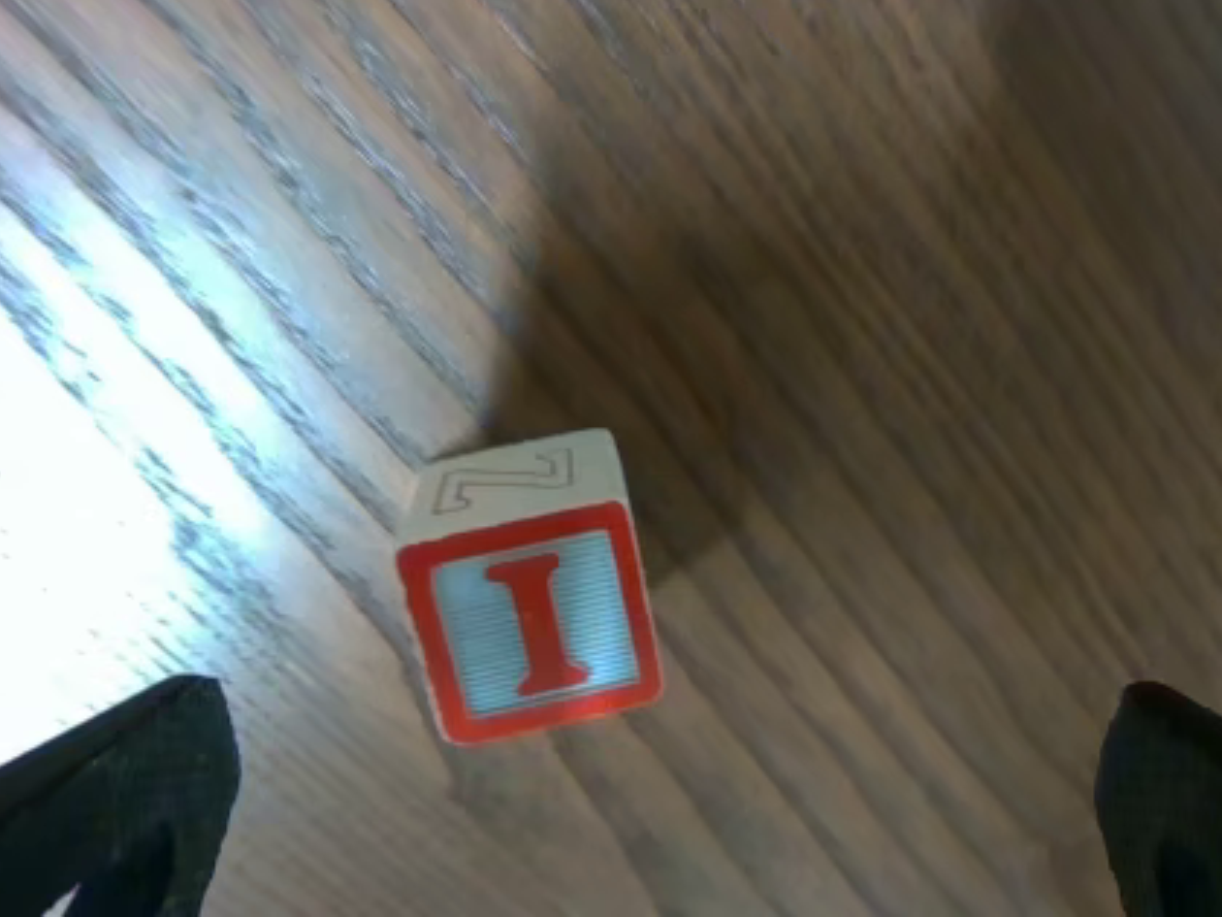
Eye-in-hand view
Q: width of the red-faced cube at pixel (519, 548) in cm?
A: 2.9 centimetres
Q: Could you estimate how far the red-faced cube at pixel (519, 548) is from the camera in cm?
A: 11.9 centimetres
